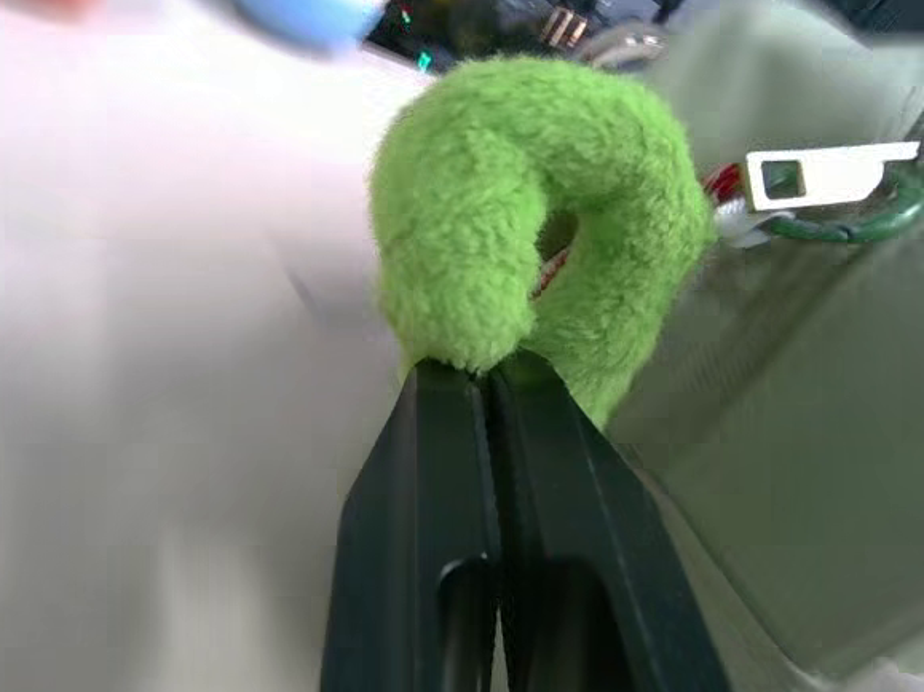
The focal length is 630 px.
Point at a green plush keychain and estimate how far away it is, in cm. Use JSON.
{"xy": [541, 214], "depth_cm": 8.4}
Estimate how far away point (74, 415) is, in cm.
16.3
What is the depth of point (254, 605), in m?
0.143
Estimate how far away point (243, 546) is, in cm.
15.4
